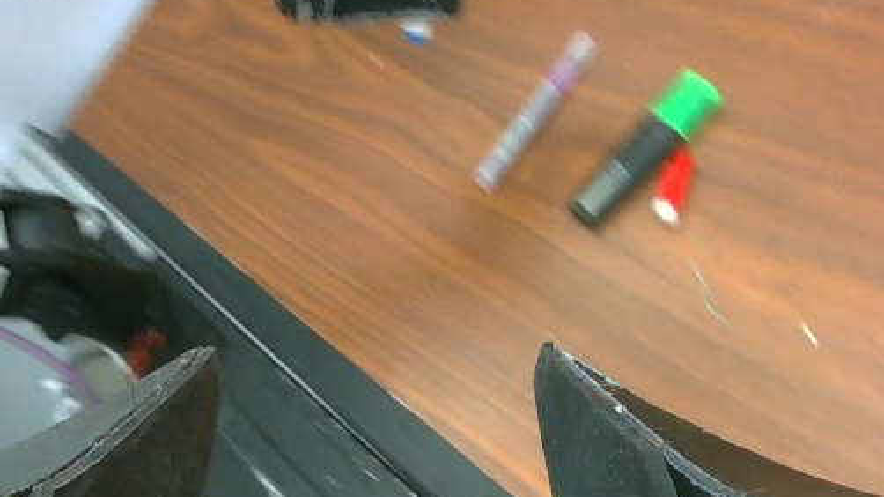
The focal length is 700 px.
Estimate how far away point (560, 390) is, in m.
0.13
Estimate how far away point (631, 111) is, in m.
0.43
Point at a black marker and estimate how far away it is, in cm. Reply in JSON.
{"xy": [673, 120], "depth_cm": 39.9}
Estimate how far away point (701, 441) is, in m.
0.09
